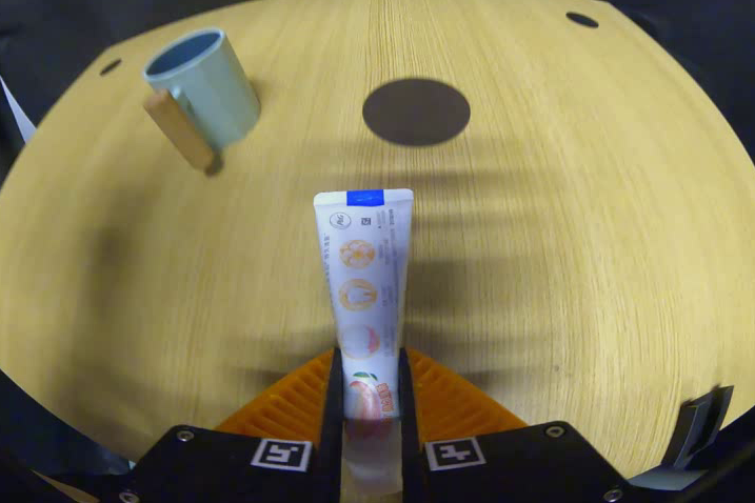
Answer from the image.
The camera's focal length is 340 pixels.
Q1. I'd like to know the width of the coaster.
A1. 3.5 inches

Q2. The coaster or the wooden desktop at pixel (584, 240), which one's closer?
A2. the wooden desktop

Q3. Could you figure out which of the white toothpaste tube and the pale blue cup is farther away?
A3. the pale blue cup

